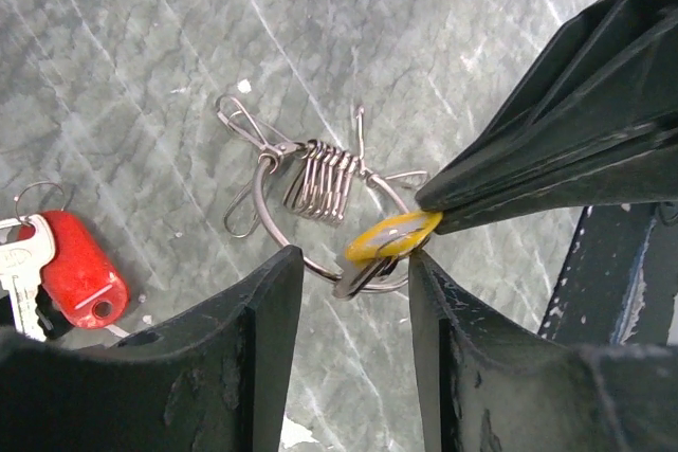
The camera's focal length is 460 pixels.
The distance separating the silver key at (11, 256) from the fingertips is 12.3 cm.
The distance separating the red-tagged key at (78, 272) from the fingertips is 10.4 cm.
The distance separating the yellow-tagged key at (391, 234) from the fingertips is 1.7 cm.
